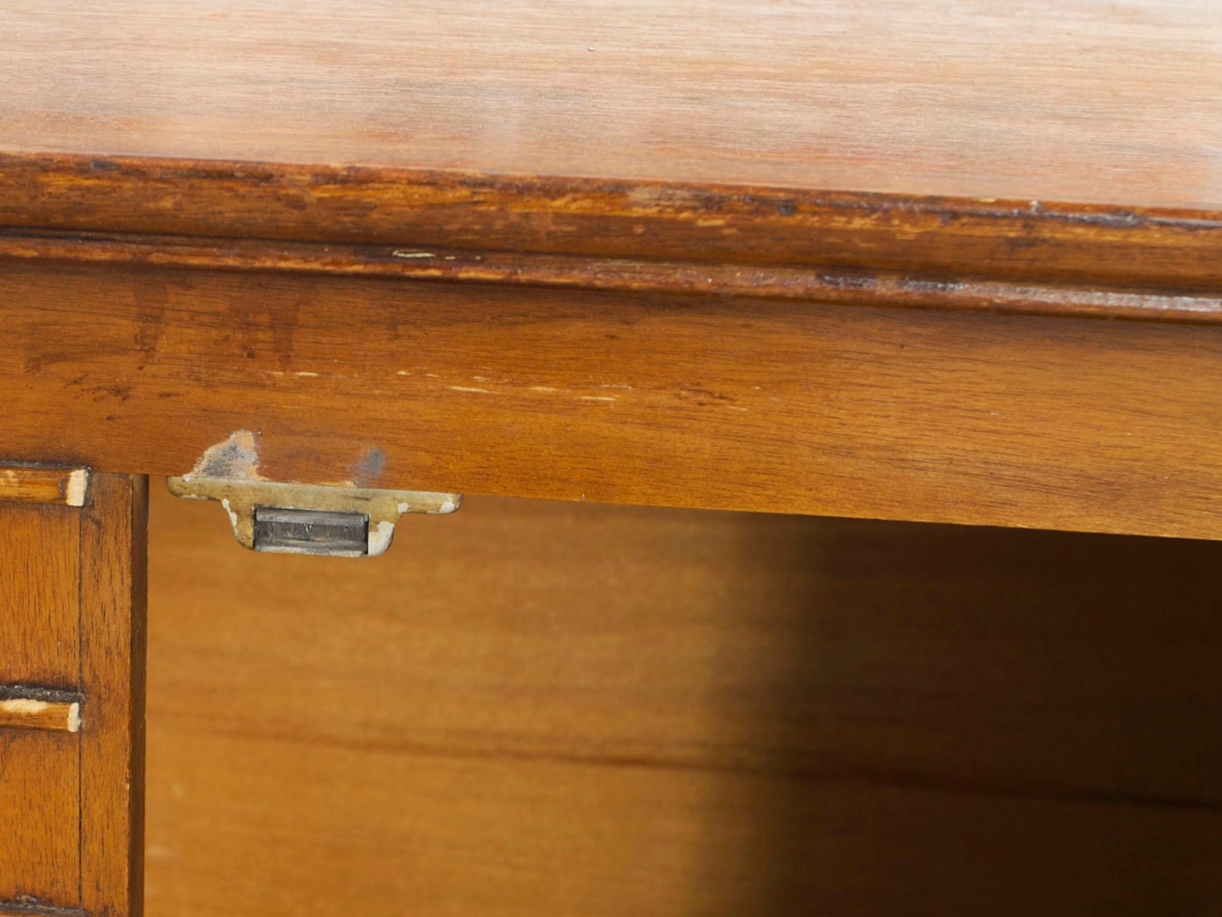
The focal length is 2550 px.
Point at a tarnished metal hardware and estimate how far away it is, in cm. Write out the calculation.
Location: (301, 505)
Edge pixels: (168, 481), (458, 505)
Size in pixels = sqrt((458 - 168)^2 + (505 - 481)^2) = 291 px
Actual size ≈ 5.3 cm
Depth = focal length * actual size / size in pixels = 2550 * 5.3 / 291 = 46.4 cm
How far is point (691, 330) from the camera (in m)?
0.444
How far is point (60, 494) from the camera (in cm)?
46.7
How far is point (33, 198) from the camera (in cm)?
43.3
